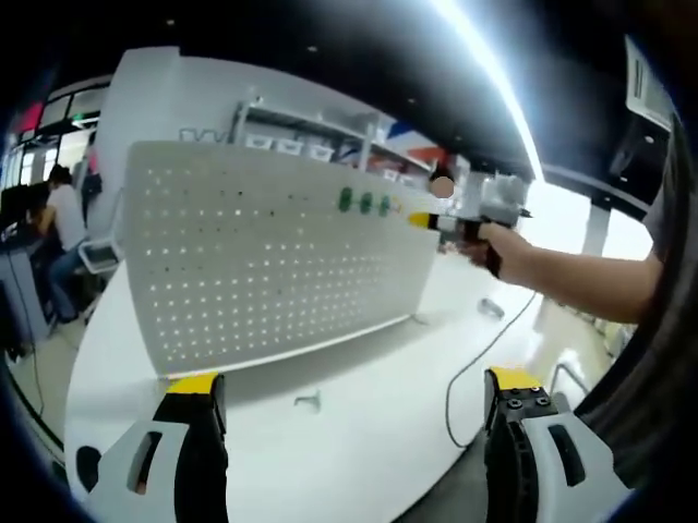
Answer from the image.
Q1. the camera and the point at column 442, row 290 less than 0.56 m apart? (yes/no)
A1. No.

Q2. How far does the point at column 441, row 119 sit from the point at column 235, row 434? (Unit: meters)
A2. 4.131 m.

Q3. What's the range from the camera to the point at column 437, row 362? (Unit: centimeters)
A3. 49.9 cm.

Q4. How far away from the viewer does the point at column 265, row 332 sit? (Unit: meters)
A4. 0.384 m.

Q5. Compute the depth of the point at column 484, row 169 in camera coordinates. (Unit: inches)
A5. 175.8 in.

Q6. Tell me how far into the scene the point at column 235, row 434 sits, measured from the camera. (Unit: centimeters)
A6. 23.7 cm.

